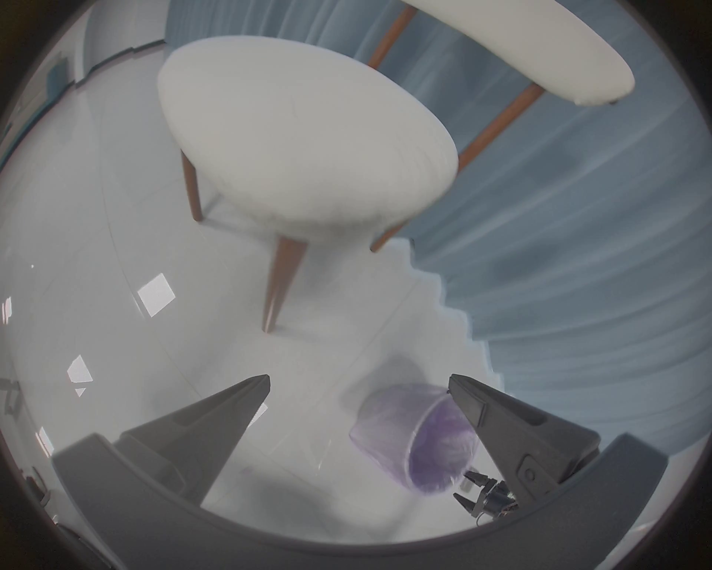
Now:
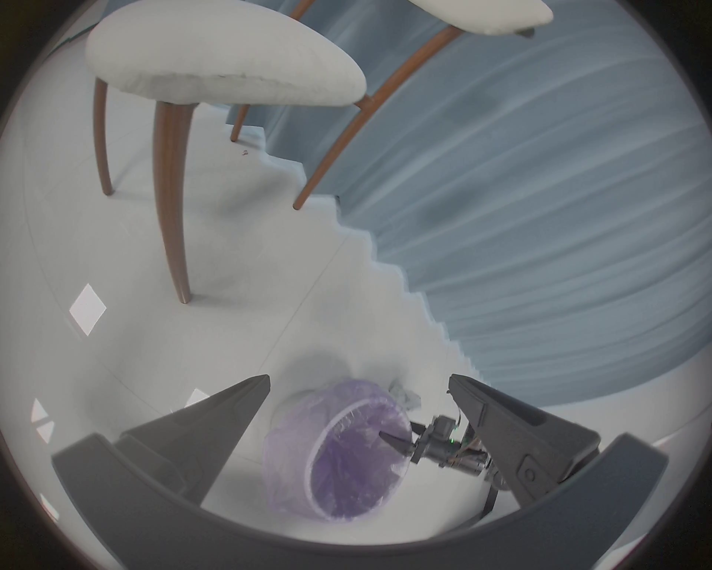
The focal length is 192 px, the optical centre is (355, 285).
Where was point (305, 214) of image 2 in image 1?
[381, 257]
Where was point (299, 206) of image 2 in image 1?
[376, 249]
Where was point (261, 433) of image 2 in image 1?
[310, 453]
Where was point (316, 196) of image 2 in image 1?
[392, 239]
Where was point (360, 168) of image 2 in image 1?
[437, 216]
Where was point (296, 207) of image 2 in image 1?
[373, 250]
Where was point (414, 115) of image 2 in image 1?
[494, 169]
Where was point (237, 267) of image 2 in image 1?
[316, 303]
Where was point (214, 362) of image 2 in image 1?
[284, 386]
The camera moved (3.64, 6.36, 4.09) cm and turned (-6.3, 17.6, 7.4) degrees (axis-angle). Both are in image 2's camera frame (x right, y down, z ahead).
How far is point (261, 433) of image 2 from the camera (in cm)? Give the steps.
In image 1: (310, 453)
Lens distortion: too large to triangulate
Estimated depth ≈ 34.7 cm
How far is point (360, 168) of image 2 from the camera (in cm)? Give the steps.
In image 1: (437, 216)
Lens distortion: too large to triangulate
Estimated depth ≈ 57.0 cm
